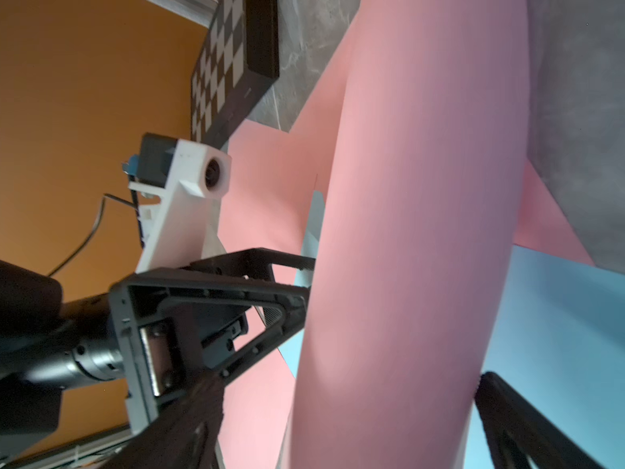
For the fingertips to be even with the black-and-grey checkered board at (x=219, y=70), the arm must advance 378 mm.
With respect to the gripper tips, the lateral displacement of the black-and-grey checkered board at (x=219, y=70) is 192 mm to the left.
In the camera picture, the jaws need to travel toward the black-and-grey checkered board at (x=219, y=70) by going up.
